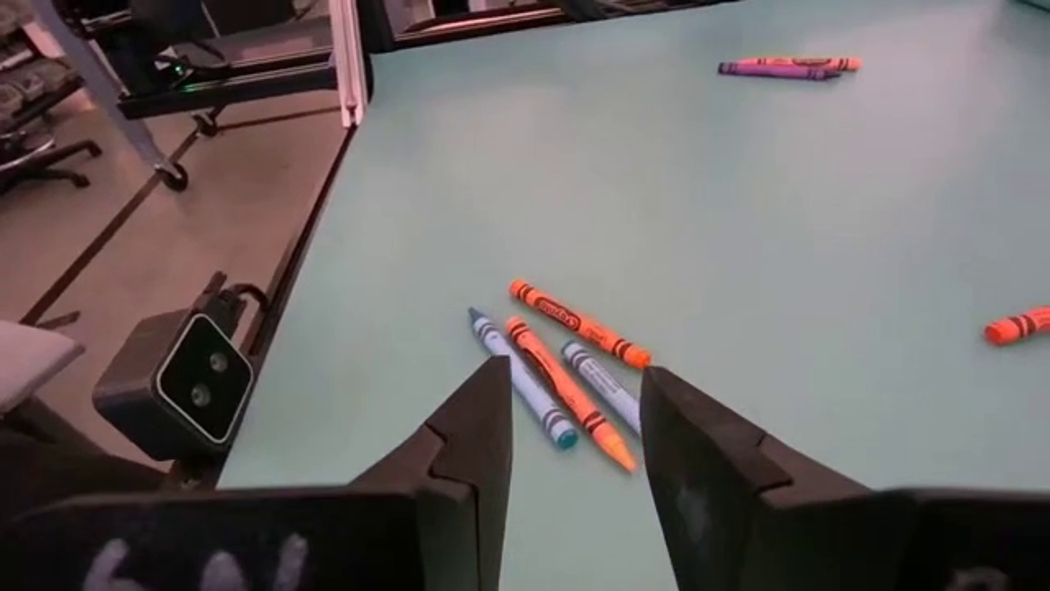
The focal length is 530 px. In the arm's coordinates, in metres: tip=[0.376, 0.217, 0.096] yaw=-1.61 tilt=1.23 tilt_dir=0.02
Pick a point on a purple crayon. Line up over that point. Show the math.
Purple crayon: pixel (730, 68)
Spot straight below the gripper: (620, 576)
Gap right in the picture ≈ 0.137 m
Gap up in the picture ≈ 0.373 m
Picture right, in the arm's axes = (cos(yaw), sin(yaw)) = (cos(-1.61), sin(-1.61)) = (-0.039, -0.999)
Picture up, in the arm's axes = (-sin(yaw), cos(yaw)) = (0.999, -0.039)
Move = gap right * picture right + gap up * picture up = 0.137 * (-0.039, -0.999) + 0.373 * (0.999, -0.039) = (0.367, -0.151) m
Goal = tip + move = (0.376, 0.217) + (0.367, -0.151) = (0.743, 0.066) m
Length of the move = sqrt(0.367^2 + (-0.151)^2) = 0.397 m
Already lined up (within 0.02 m)? 0.397 >= 0.02, so no
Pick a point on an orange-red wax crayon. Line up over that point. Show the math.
Orange-red wax crayon: pixel (1011, 329)
Spot straight below the gripper: (620, 576)
Gap right in the picture ≈ 0.167 m
Gap up in the picture ≈ 0.081 m
Picture right, in the arm's axes = (cos(yaw), sin(yaw)) = (cos(-1.61), sin(-1.61)) = (-0.039, -0.999)
Picture up, in the arm's axes = (-sin(yaw), cos(yaw)) = (0.999, -0.039)
Move = gap right * picture right + gap up * picture up = 0.167 * (-0.039, -0.999) + 0.081 * (0.999, -0.039) = (0.074, -0.170) m
Goal = tip + move = (0.376, 0.217) + (0.074, -0.170) = (0.450, 0.047) m
Length of the move = sqrt(0.074^2 + (-0.170)^2) = 0.185 m
Already lined up (within 0.02 m)? 0.185 >= 0.02, so no
